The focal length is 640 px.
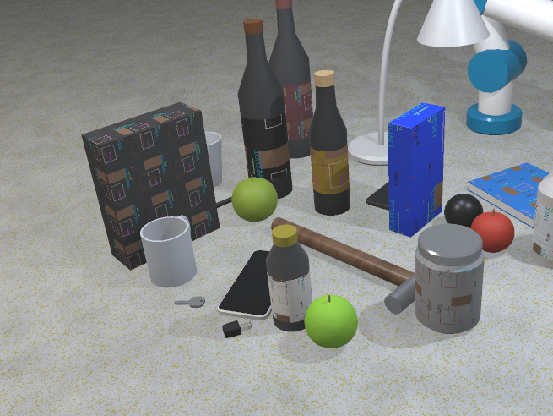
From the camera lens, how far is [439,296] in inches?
29.10

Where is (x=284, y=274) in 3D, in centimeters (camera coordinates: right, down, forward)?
(0.9, 7.9, 75.8)

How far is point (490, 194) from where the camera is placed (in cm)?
102.0

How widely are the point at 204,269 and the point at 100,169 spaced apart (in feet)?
0.68

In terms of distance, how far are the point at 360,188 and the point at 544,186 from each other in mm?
353

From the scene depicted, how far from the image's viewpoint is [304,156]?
124.9 centimetres

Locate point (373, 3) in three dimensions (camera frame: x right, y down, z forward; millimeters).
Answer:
(370, -777, 2408)

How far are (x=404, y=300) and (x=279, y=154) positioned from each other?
0.38 metres

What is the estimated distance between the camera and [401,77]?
63.78 inches

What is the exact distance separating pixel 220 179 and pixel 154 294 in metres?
0.34

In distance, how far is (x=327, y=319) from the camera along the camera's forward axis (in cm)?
73.5

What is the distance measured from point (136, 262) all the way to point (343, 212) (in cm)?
33.9

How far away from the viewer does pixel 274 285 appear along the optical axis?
0.77 metres

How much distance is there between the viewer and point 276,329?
807 millimetres

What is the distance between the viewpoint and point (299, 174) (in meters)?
1.19

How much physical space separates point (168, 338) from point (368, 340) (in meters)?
0.25

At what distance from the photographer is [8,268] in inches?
39.19

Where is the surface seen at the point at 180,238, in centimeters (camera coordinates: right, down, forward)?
(-13.3, 4.1, 88.1)
